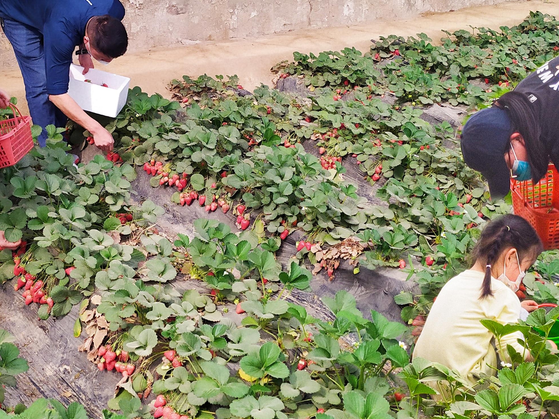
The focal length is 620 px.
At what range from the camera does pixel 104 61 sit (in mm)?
3702

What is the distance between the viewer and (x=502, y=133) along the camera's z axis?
2146 millimetres

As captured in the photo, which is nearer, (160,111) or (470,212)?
(470,212)

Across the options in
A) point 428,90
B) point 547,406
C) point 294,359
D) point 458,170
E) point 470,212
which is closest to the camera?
point 547,406

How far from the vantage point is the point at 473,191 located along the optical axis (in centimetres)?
379

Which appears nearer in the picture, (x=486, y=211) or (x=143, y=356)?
(x=143, y=356)

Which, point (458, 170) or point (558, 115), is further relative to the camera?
point (458, 170)

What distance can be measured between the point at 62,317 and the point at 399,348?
1681 mm

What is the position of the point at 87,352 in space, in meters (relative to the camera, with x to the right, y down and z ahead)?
(-0.84, 0.63, 2.74)

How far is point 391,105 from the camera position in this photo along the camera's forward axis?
5.00 m

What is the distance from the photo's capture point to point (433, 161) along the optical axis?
13.2 ft

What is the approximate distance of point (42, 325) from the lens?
2997 mm

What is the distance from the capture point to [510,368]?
209 cm

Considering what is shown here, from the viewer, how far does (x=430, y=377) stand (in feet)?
6.70

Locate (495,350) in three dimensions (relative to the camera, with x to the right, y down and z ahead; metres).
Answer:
(0.76, 0.50, 2.14)

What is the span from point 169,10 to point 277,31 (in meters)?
1.27

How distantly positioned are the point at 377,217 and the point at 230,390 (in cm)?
172

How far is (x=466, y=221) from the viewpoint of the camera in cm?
329

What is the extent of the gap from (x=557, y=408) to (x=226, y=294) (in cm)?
150

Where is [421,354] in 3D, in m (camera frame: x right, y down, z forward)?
(0.52, 0.53, 2.22)

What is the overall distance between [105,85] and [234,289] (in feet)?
7.41

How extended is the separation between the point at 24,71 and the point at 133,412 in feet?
8.66

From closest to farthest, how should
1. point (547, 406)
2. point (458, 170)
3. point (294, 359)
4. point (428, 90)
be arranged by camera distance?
point (547, 406) < point (294, 359) < point (458, 170) < point (428, 90)
